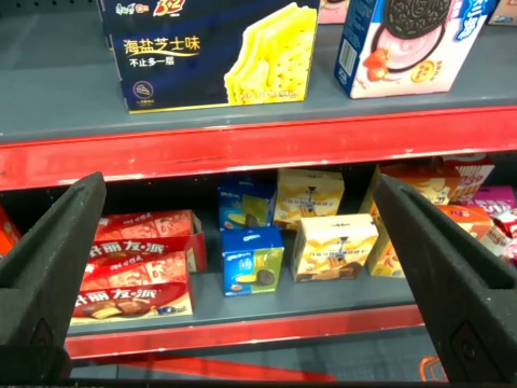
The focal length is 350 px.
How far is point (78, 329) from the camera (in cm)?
54.5
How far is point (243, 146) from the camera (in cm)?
27.9
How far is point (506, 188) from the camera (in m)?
0.666
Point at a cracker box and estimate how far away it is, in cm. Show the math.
Position in the image: (208, 49)
Endpoints: (114, 56), (311, 56)
Apparent size = 311 - 114 = 197 px
True size ≈ 14.5 cm
Depth = focal length · true size / apparent size = 350 · 14.5 / 197 = 25.8 cm
